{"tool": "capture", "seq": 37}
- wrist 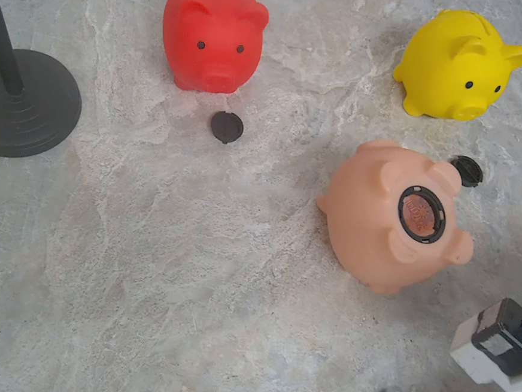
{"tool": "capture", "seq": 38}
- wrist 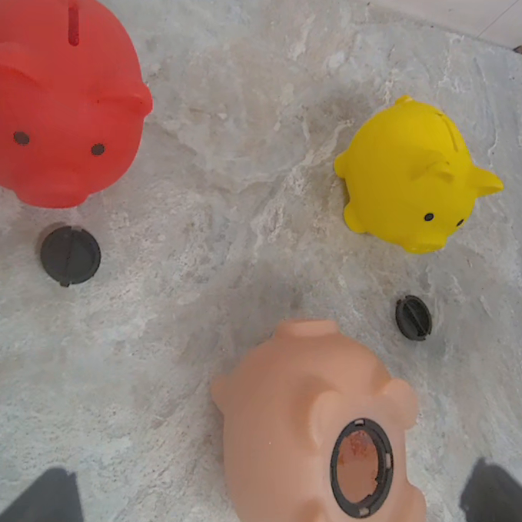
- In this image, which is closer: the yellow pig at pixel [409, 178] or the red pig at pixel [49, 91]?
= red pig
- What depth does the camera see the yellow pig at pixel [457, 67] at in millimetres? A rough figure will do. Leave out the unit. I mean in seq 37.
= 422
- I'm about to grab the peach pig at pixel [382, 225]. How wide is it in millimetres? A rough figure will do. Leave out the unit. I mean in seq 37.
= 113
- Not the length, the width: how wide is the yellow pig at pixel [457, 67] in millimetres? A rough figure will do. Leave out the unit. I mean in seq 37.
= 110
